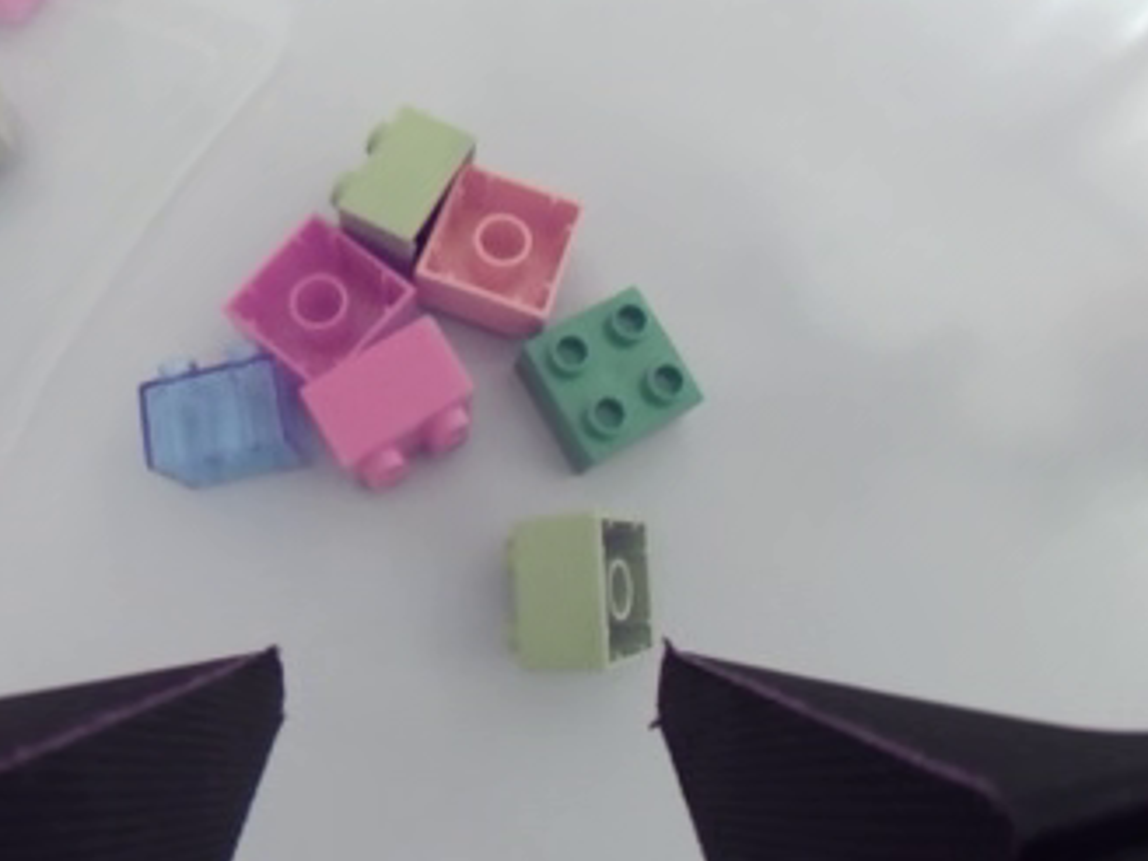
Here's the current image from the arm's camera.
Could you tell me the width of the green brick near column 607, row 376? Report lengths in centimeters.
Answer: 3.4 cm
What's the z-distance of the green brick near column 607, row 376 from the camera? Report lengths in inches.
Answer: 7.0 in
